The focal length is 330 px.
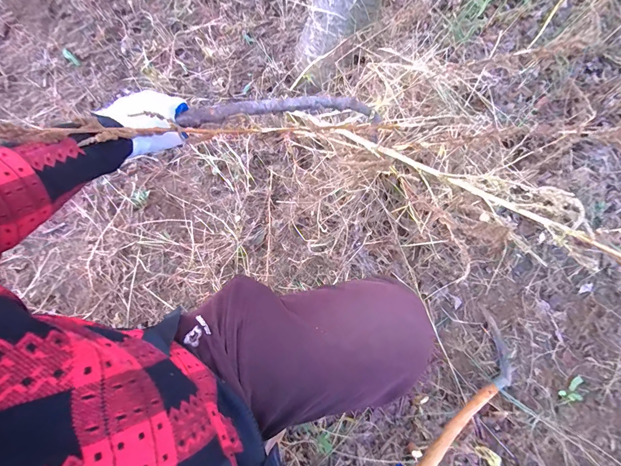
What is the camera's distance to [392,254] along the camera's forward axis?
2.846 ft

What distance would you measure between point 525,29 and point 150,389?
152.5 centimetres

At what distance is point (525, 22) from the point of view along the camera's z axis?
3.869ft

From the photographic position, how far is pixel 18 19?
43.03 inches

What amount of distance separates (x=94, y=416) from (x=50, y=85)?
1.182 meters

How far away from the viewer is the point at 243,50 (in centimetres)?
107.4

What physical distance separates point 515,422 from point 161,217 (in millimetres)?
983

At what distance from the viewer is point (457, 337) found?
0.814 meters

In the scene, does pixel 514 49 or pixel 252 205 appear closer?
pixel 252 205

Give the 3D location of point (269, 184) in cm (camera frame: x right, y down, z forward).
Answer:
(-11.6, -13.8, 93.6)

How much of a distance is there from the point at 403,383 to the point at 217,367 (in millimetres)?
227

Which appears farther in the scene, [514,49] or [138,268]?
[514,49]

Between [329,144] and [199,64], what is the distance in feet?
1.728

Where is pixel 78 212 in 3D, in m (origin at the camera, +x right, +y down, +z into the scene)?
(-0.615, -0.055, 0.874)

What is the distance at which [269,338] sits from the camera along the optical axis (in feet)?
1.340

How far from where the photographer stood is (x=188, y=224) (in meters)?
0.886

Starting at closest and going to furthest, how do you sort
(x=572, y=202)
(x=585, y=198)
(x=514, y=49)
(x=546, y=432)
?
1. (x=572, y=202)
2. (x=546, y=432)
3. (x=585, y=198)
4. (x=514, y=49)

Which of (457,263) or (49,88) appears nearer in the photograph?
(457,263)

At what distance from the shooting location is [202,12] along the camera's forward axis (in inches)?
43.63

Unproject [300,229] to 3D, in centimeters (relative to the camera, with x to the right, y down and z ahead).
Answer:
(-2.8, -1.0, 90.0)

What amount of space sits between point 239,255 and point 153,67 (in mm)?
684

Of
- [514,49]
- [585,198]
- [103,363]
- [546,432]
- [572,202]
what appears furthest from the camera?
[514,49]

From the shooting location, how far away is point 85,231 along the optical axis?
86.0cm
